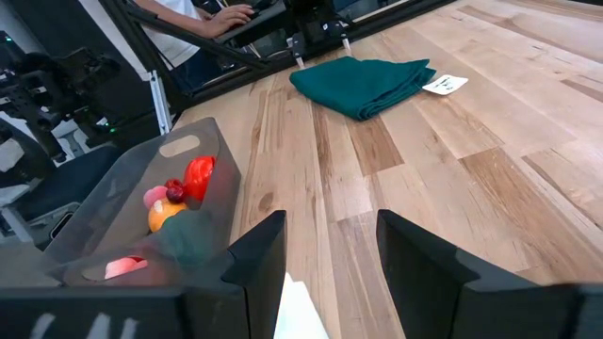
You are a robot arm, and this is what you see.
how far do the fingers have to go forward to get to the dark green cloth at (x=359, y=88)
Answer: Approximately 38 cm.
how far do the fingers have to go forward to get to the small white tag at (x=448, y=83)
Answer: Approximately 31 cm.
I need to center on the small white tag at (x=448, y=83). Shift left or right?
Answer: Right.
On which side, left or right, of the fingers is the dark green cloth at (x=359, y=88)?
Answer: Right.
